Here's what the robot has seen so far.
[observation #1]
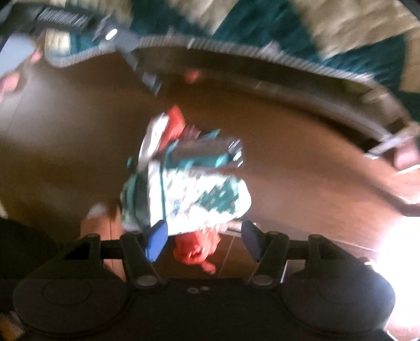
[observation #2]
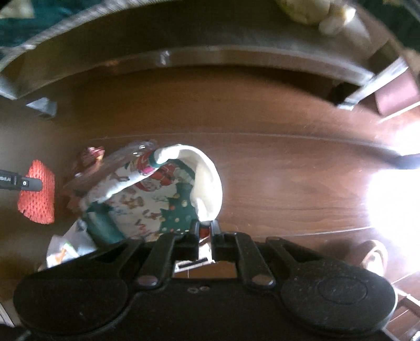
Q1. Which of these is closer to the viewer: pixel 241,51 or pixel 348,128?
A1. Pixel 241,51, I think.

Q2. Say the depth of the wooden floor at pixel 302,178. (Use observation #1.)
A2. It's 0.370 metres away.

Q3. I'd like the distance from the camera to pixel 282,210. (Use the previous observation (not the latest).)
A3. Looks like 0.369 metres.

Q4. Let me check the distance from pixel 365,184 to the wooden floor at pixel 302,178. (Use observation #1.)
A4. approx 0.170 metres

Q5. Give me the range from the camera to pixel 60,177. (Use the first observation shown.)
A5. I'd estimate 0.498 metres.

